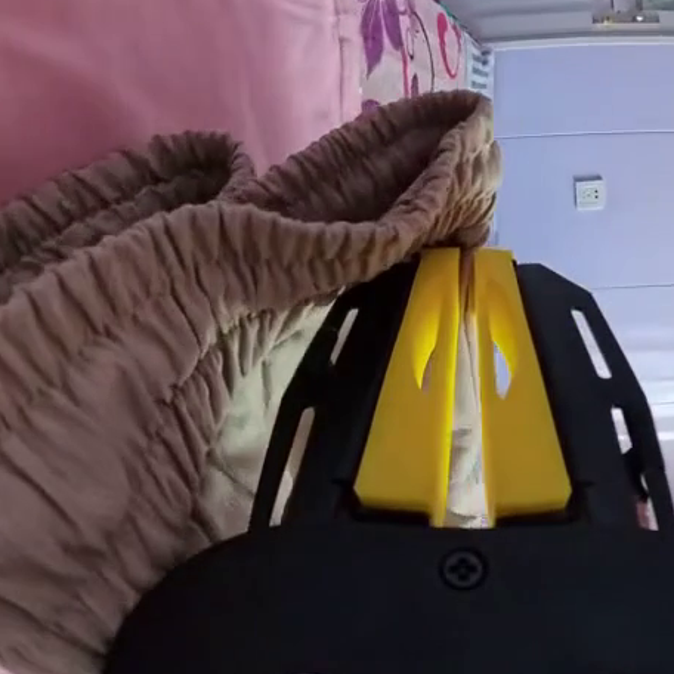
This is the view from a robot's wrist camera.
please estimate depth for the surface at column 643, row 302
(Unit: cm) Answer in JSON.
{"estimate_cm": 118.6}
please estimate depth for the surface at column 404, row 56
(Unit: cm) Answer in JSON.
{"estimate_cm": 40.0}
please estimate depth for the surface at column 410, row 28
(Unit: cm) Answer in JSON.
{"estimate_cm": 40.6}
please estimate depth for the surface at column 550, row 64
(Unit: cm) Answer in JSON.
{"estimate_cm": 97.2}
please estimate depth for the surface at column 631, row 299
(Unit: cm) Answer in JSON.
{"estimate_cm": 120.2}
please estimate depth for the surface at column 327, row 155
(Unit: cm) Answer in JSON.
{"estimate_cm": 12.3}
